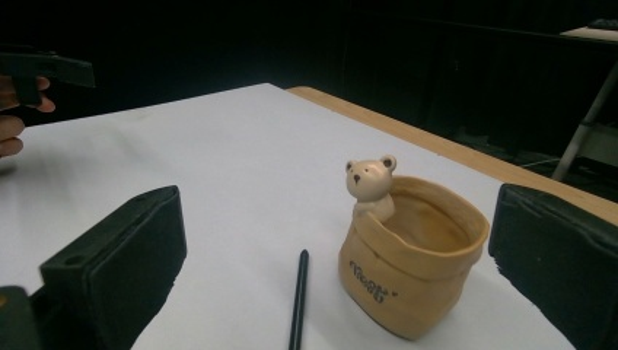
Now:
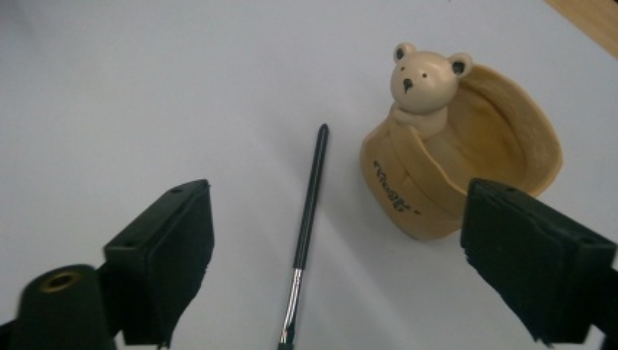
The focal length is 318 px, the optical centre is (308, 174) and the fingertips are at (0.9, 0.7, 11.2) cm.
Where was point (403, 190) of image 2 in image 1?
[377, 275]
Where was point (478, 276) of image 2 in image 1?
out of view
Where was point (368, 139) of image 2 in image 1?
[341, 248]
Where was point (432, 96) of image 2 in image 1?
[375, 183]
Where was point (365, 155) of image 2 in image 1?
[341, 264]
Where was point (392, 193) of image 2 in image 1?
[370, 283]
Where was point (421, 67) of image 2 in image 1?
[363, 167]
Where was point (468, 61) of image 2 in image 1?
[393, 159]
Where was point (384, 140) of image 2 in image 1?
[352, 239]
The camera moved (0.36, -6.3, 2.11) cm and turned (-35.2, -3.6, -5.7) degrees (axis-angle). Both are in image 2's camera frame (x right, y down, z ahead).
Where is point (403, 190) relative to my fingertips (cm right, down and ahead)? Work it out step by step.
Same point in image 1: (377, 275)
Lens distortion: small
Corrected for the turn = (377, 275) rotated by (35.2, 3.6, 5.7) degrees = (398, 81)
Parallax in y = 81 − 190 = -109 px
Pixels from centre = 81 − 174 = -93 px
Depth = (focal length × move down − pixels from centre × move ahead) ÷ parallax = (318 × (-6.3) − (-93) × 2.11) ÷ (-109) = (-2003.4 − (-196.23)) ÷ (-109) = -1807.17 ÷ (-109) = 16.6 cm
Right of the camera = (x − centre x) × depth ÷ focal length = (403 − 308) × 16.6 ÷ 318 = 5.0 cm
Down from the camera = (y − centre y) × depth ÷ focal length = (190 − 174) × 16.6 ÷ 318 = 0.8 cm
Offset = (right, down, depth) − fingertips = (5.0, 0.8, 16.6) − (0.9, 0.7, 11.2) = (4.1, 0.1, 5.4) cm
If I closed now, would that point be between the fingertips? no
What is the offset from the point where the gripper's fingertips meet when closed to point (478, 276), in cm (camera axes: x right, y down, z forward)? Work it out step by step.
Same point in image 1: out of view, so can't triangulate
Depth ≈ 19.7 cm
Right of the camera = (x − centre x) × depth ÷ focal length = (478 − 308) × 19.7 ÷ 318 = 10.5 cm
Down from the camera = (y − centre y) × depth ÷ focal length = (276 − 174) × 19.7 ÷ 318 = 6.3 cm
Offset = (right, down, depth) − fingertips = (10.5, 6.3, 19.7) − (0.9, 0.7, 11.2) = (9.6, 5.6, 8.5) cm
If I closed now, would that point be between the fingertips? no
